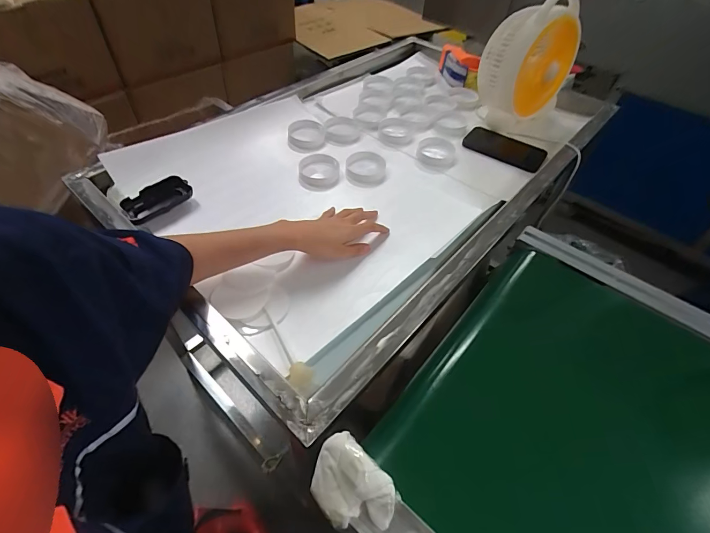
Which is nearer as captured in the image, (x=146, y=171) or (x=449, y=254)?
(x=449, y=254)

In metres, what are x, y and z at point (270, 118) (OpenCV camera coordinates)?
(-0.184, -0.324, 0.789)

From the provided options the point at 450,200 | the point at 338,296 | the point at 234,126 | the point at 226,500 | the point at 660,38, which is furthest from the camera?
the point at 660,38

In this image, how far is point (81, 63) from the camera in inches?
50.40

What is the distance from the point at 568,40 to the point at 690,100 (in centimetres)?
103.5

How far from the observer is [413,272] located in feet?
1.82

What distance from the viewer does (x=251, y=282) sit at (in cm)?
51.9

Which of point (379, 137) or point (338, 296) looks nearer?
point (338, 296)

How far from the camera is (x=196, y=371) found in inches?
41.09

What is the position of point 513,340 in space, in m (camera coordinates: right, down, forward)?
(0.248, 0.116, 0.589)

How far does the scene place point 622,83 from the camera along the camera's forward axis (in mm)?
1390

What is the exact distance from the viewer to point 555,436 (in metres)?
0.59

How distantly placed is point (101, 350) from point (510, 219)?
568mm

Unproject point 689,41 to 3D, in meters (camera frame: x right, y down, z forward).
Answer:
(1.092, -0.740, 1.224)

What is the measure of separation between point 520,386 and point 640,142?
127.7 centimetres

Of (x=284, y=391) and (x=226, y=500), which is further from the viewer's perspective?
(x=226, y=500)

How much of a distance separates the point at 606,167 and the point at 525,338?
1.25 m

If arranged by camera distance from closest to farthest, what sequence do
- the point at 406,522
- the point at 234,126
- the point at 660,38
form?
the point at 406,522
the point at 234,126
the point at 660,38

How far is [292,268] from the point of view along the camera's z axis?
55.1 centimetres

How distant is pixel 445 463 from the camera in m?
0.62

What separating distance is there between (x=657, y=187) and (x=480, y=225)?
1324 mm

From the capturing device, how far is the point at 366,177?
698 millimetres

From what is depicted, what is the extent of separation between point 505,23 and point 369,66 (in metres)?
0.38
